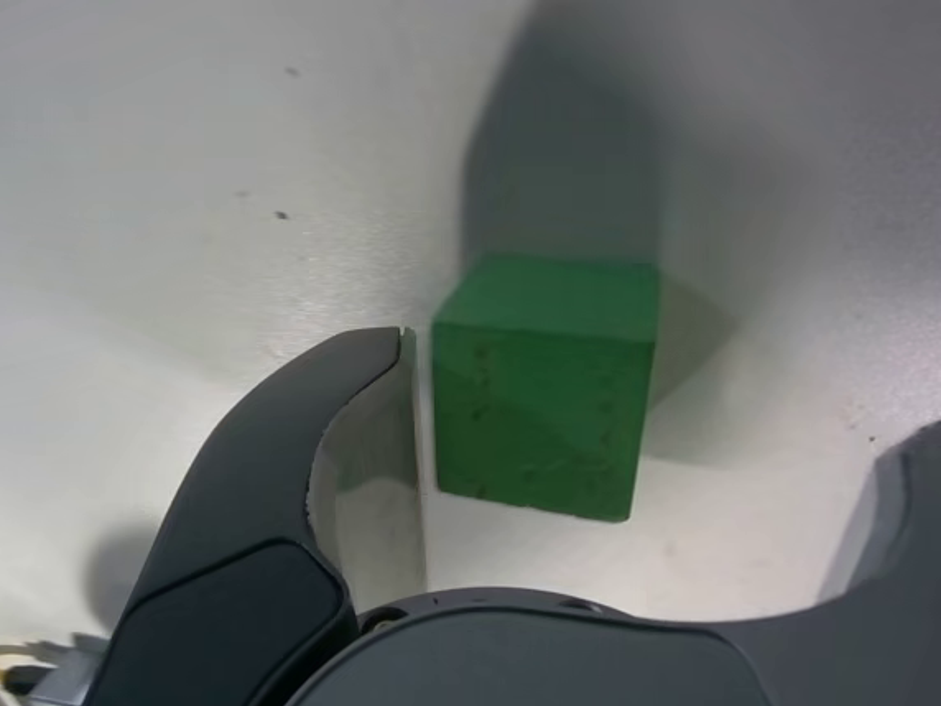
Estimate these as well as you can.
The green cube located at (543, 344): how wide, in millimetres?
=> 35
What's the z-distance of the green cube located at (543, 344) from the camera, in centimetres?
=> 10.3
